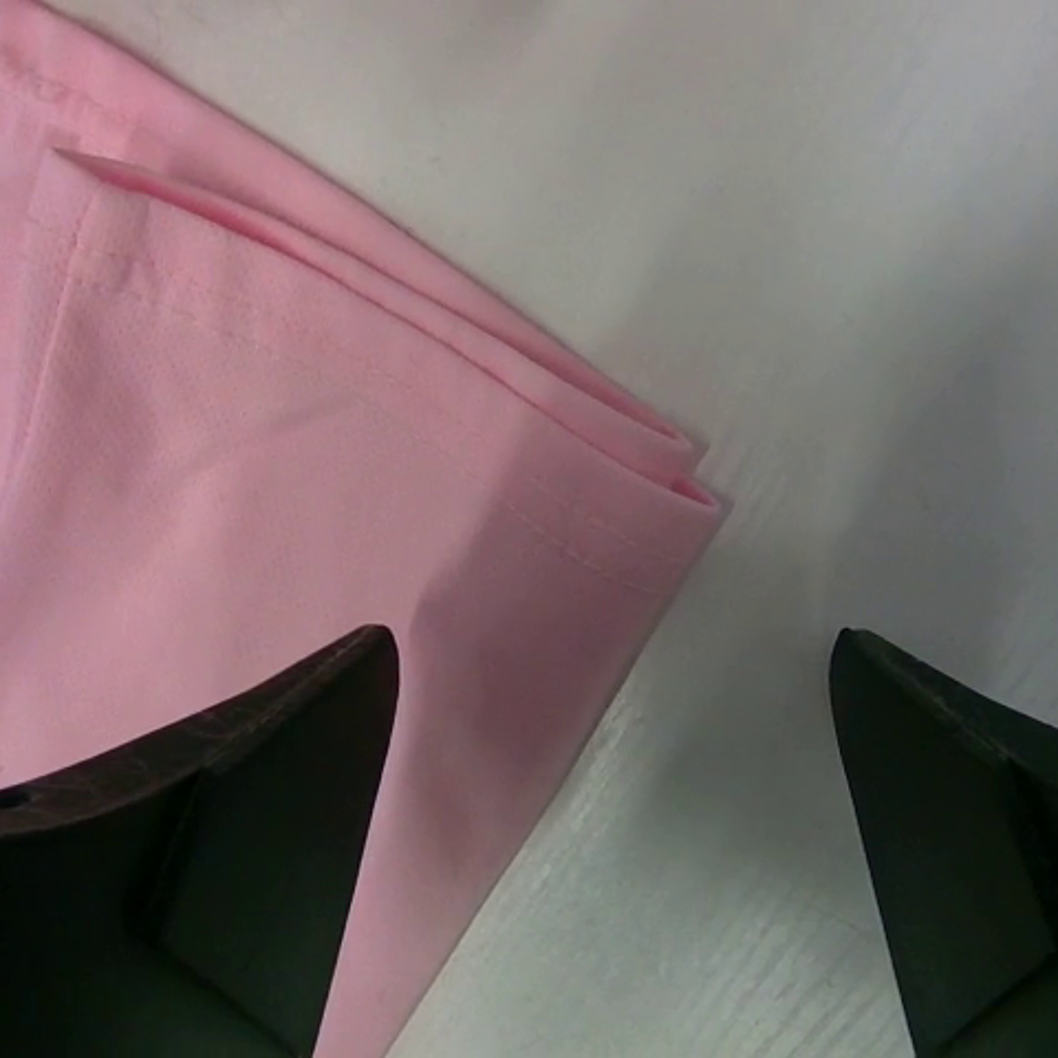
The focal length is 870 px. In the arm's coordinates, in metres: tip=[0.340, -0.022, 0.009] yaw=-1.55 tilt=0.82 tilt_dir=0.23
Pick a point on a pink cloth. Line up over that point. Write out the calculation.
Pink cloth: at (230, 430)
Going straight down, the gripper lands at: (608, 626)
Offset right in the image ≈ -0.076 m
Offset up in the image ≈ 0.036 m
Image right, in the arm's axes = (cos(yaw), sin(yaw)) = (cos(-1.55), sin(-1.55)) = (0.021, -1.000)
Image up, in the arm's axes = (-sin(yaw), cos(yaw)) = (1.000, 0.021)
Move = offset right · image right + offset up · image up = -0.076 · (0.021, -1.000) + 0.036 · (1.000, 0.021) = (0.034, 0.077) m
New position = tip + move = (0.340, -0.022) + (0.034, 0.077) = (0.374, 0.055) m
Distance to move = √(0.034² + 0.077²) = 0.084 m
Lined up before the move (within 0.02 m)? 0.084 ≥ 0.02, so no
